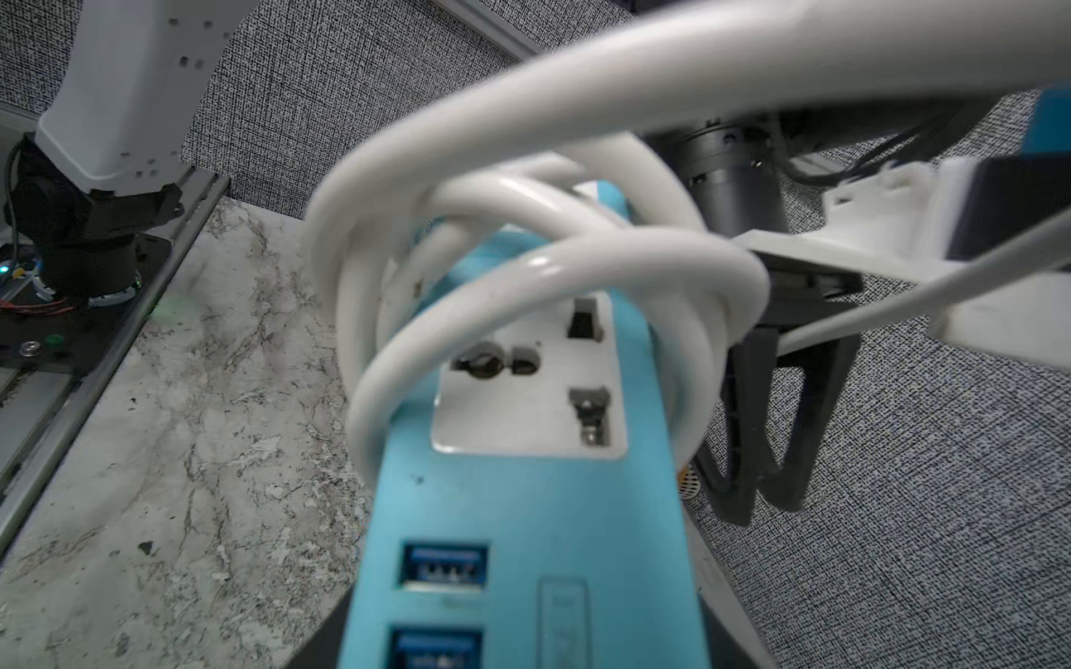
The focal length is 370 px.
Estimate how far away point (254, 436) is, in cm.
36.2
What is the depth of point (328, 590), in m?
0.306
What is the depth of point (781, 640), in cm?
50.5
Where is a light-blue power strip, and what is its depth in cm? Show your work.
Position in the image: (526, 563)
Edges: (379, 480), (675, 480)
Size in pixels = 675 - 379 = 296 px
True size ≈ 5.1 cm
Distance from the camera = focal length · true size / size in pixels = 370 · 5.1 / 296 = 6.4 cm
